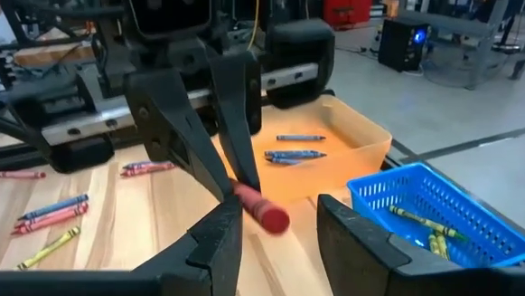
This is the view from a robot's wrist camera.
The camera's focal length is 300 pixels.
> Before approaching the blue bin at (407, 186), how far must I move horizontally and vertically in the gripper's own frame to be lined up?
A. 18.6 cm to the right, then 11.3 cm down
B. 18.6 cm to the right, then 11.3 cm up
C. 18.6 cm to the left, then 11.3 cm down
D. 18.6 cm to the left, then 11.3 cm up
A. 18.6 cm to the right, then 11.3 cm down
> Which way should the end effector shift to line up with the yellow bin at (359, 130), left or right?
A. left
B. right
B. right
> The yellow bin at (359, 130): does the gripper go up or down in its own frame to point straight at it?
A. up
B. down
B. down
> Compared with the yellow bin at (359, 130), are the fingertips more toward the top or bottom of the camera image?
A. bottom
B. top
A. bottom
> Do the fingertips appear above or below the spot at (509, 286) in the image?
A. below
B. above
B. above
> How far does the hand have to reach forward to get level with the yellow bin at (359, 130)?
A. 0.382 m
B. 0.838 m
A. 0.382 m
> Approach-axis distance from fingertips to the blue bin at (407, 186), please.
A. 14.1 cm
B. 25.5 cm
B. 25.5 cm
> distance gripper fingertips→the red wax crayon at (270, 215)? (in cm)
1.4 cm
